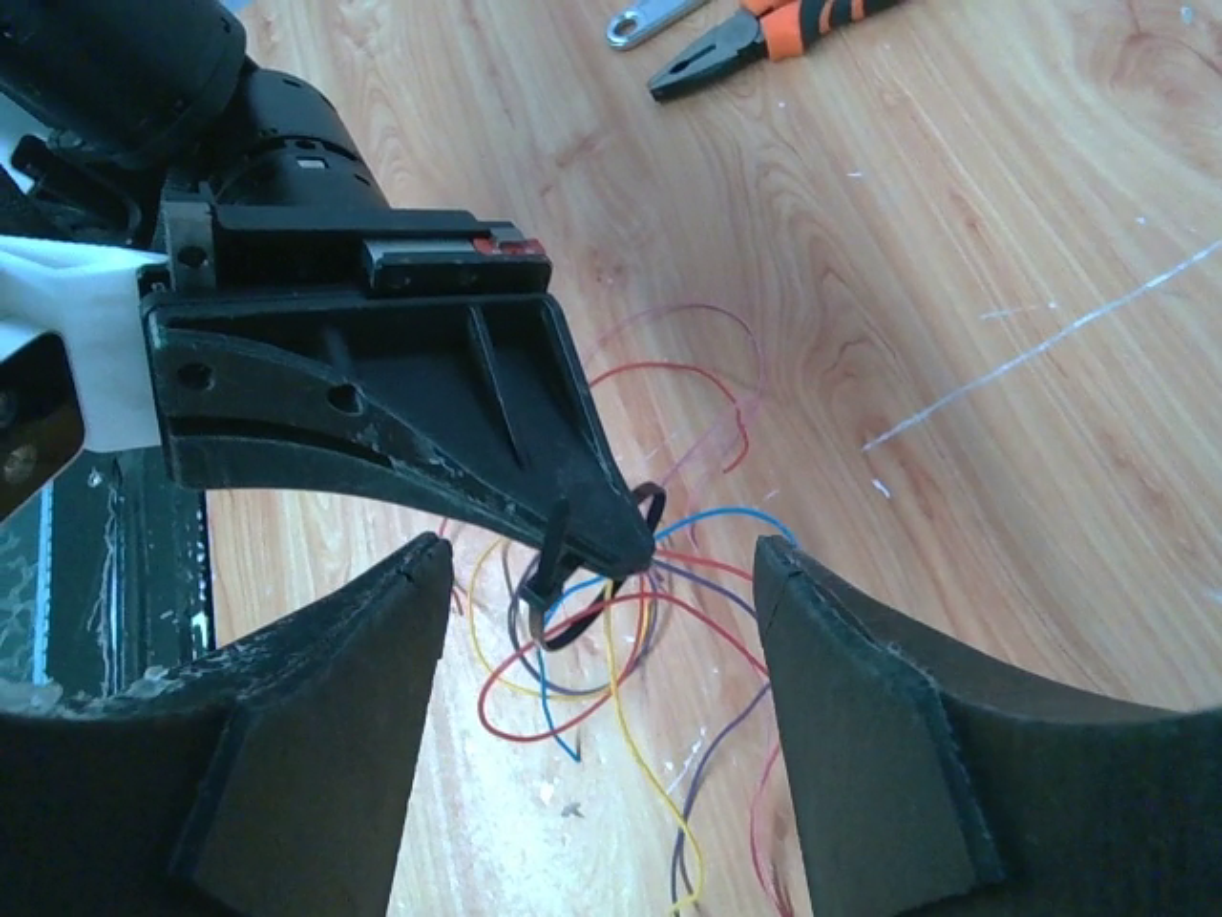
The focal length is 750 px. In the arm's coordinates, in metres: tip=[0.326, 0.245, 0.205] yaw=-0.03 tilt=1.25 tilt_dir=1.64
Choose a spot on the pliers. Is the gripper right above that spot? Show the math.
Pliers: at (774, 29)
Spot straight below the gripper: (622, 584)
Gap right in the picture ≈ 0.051 m
Gap up in the picture ≈ 0.323 m
Picture right, in the arm's axes = (cos(yaw), sin(yaw)) = (cos(-0.03), sin(-0.03)) = (1.000, -0.030)
Picture up, in the arm's axes = (-sin(yaw), cos(yaw)) = (0.030, 1.000)
Move = gap right × picture right + gap up × picture up = 0.051 × (1.000, -0.030) + 0.323 × (0.030, 1.000) = (0.061, 0.321) m
Goal = tip + move = (0.326, 0.245) + (0.061, 0.321) = (0.387, 0.566) m
Length of the move = √(0.061² + 0.321²) = 0.327 m
Lined up (within 0.02 m)? 0.327 ≥ 0.02, so no
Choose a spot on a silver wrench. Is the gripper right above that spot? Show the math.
Silver wrench: at (638, 29)
Spot straight below the gripper: (622, 584)
Gap right in the picture ≈ -0.028 m (measured in the arm's xy plane; from this camera angle, the point appears right of the landing spot)
Gap up in the picture ≈ 0.366 m
Picture right, in the arm's axes = (cos(yaw), sin(yaw)) = (cos(-0.03), sin(-0.03)) = (1.000, -0.030)
Picture up, in the arm's axes = (-sin(yaw), cos(yaw)) = (0.030, 1.000)
Move = gap right × picture right + gap up × picture up = -0.028 × (1.000, -0.030) + 0.366 × (0.030, 1.000) = (-0.017, 0.367) m
Goal = tip + move = (0.326, 0.245) + (-0.017, 0.367) = (0.309, 0.612) m
Length of the move = √((-0.017)² + 0.367²) = 0.367 m
Lined up (within 0.02 m)? 0.367 ≥ 0.02, so no
